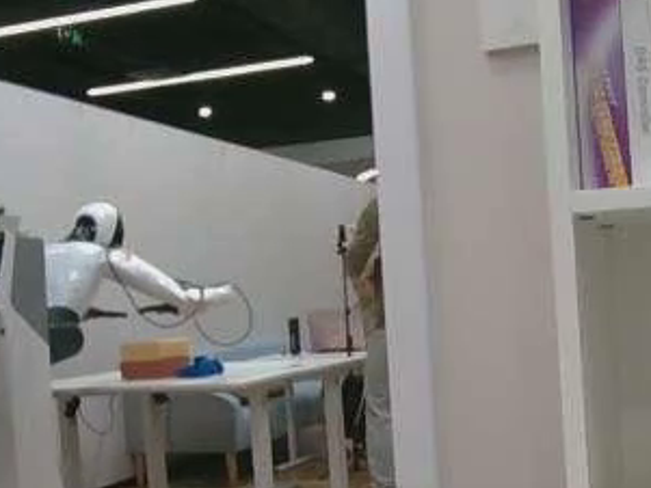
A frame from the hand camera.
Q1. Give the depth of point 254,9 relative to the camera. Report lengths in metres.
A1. roughly 7.260 m

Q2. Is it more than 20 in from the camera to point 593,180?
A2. yes

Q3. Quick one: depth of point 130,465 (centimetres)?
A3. roughly 499.8 cm

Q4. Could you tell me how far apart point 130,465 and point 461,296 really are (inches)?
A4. roughly 173.3 in

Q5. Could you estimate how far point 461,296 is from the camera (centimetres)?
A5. roughly 95.8 cm

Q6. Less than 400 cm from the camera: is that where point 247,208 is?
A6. no

